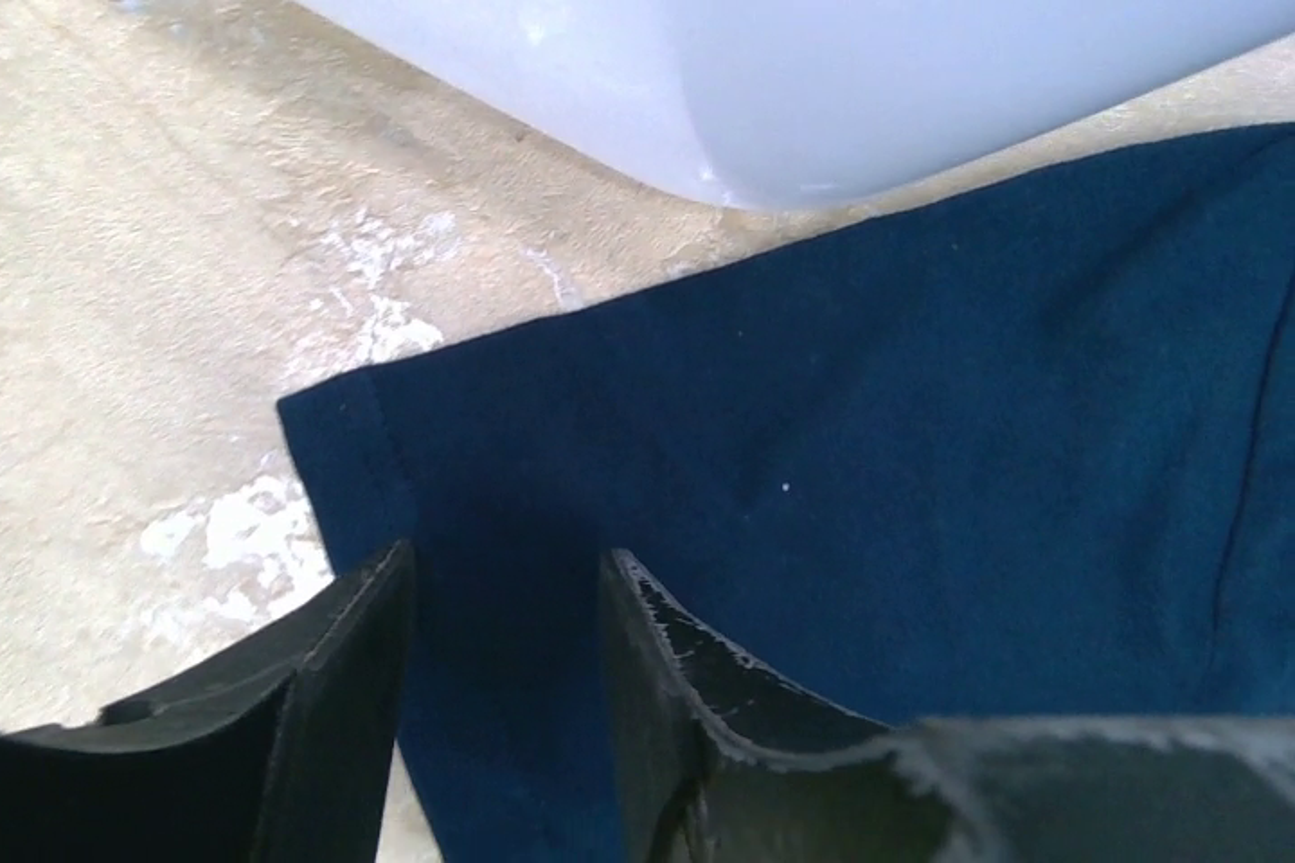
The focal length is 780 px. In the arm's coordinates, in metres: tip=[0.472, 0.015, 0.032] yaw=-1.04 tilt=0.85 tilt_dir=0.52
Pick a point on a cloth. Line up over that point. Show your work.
Cloth: at (923, 432)
Where the gripper would land: (506, 555)
Gap right in the image ≈ 0.084 m
Gap up in the image ≈ 0.026 m
Image right, in the arm's axes = (cos(yaw), sin(yaw)) = (cos(-1.04), sin(-1.04)) = (0.506, -0.862)
Image up, in the arm's axes = (-sin(yaw), cos(yaw)) = (0.862, 0.506)
Move = gap right × image right + gap up × image up = 0.084 × (0.506, -0.862) + 0.026 × (0.862, 0.506) = (0.065, -0.059) m
Target = tip + move = (0.472, 0.015) + (0.065, -0.059) = (0.537, -0.044) m
Length of the move = √(0.065² + (-0.059)²) = 0.088 m
Lined up to begin with (within 0.02 m)? 0.088 ≥ 0.02, so no
